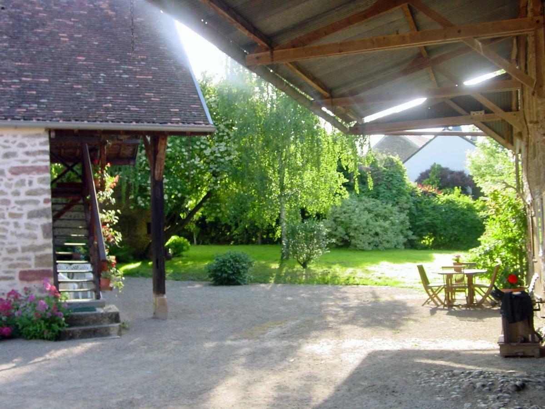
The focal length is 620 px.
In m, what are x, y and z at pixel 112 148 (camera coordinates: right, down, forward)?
(-3.38, -1.18, 13.12)

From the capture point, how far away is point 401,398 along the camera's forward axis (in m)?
5.14

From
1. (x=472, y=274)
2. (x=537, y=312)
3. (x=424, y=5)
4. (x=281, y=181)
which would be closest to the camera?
(x=424, y=5)

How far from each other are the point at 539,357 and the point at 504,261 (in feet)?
18.5

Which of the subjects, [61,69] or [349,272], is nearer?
[61,69]

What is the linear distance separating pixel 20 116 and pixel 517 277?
8.27 metres

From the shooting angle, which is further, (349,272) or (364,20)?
(349,272)

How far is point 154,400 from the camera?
18.0 ft

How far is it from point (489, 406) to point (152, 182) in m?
7.05

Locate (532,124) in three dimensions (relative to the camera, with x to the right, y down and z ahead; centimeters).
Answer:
(359, -110, 852)

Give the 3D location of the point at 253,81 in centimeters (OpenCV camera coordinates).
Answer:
(-55, -349, 1750)

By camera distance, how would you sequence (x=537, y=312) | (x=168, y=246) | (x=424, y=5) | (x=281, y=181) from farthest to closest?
(x=168, y=246), (x=281, y=181), (x=537, y=312), (x=424, y=5)

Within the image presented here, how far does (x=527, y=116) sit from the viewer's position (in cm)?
912

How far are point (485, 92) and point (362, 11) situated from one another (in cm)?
337

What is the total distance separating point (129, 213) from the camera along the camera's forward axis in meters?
20.0

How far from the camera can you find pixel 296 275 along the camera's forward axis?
17594mm

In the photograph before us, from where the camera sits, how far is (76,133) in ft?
33.1

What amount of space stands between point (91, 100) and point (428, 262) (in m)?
13.9

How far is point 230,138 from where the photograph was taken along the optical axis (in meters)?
18.7

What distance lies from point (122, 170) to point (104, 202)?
193 inches

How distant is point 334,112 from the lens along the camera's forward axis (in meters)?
11.4

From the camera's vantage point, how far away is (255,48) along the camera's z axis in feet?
26.7

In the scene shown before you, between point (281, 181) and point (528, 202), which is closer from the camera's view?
point (528, 202)
